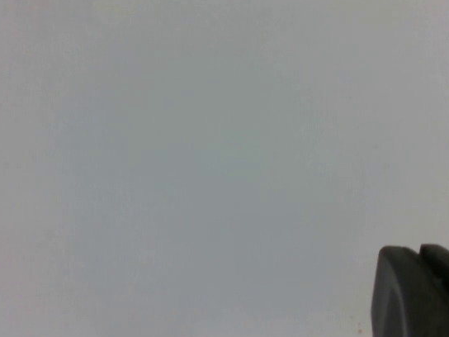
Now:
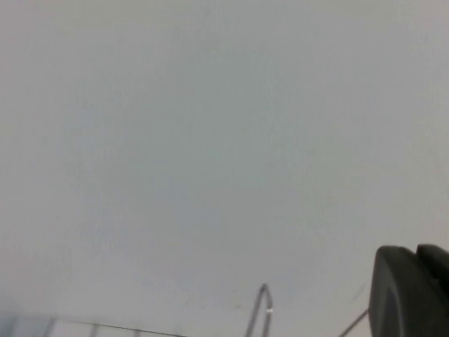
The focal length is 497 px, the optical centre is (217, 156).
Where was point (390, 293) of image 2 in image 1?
on the gripper
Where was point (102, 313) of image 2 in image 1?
out of view
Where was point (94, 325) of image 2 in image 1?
out of view
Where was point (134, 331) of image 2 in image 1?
out of view
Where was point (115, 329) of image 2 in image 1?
out of view
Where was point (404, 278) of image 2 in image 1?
on the gripper
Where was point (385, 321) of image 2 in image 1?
on the gripper
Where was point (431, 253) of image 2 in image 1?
on the gripper
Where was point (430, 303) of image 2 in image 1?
on the gripper
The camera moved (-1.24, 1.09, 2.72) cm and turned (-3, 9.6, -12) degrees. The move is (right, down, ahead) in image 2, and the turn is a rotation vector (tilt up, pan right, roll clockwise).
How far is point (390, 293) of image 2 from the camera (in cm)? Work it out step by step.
In image 1: it moves with the camera, so can't triangulate
Depth by eye ≈ 9.6 cm
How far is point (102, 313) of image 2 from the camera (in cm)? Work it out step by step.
In image 1: out of view, so can't triangulate
Depth by eye ≈ 57.9 cm
